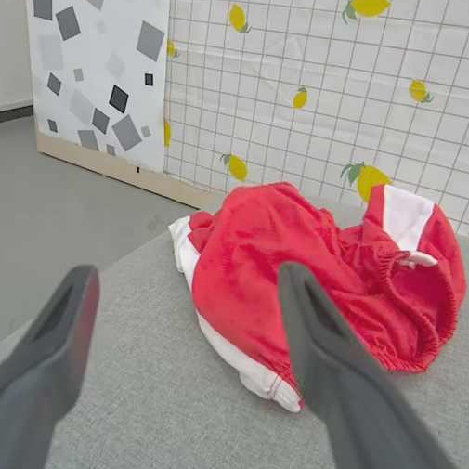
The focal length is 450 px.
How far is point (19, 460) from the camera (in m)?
0.067
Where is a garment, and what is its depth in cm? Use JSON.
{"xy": [383, 264], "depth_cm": 30.9}
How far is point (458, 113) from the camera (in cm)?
84.5
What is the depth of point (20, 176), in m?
1.485
